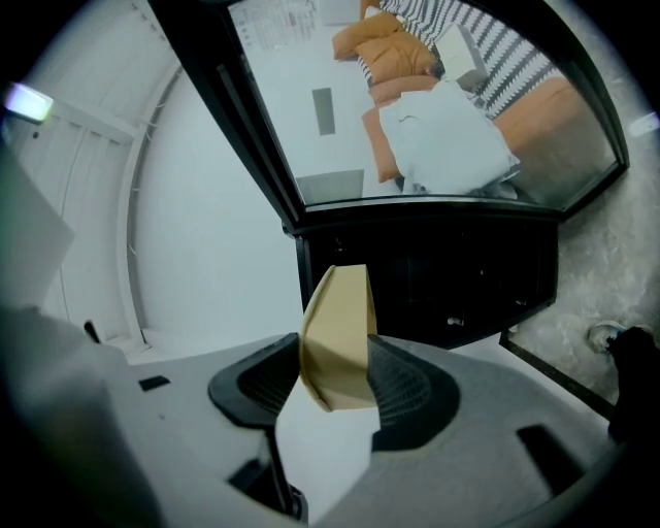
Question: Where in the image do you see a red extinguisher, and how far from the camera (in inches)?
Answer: I don't see a red extinguisher.

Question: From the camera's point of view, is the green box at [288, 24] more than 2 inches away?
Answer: The camera can't see the green box from here.

